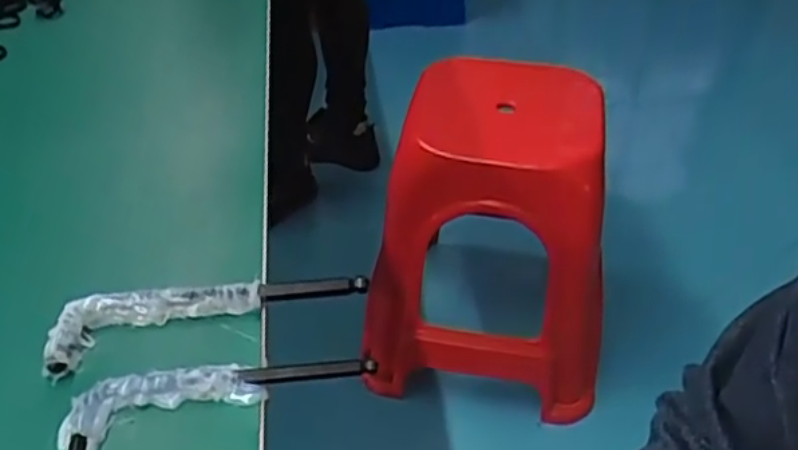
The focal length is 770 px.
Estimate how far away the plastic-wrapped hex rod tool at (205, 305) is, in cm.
44.2
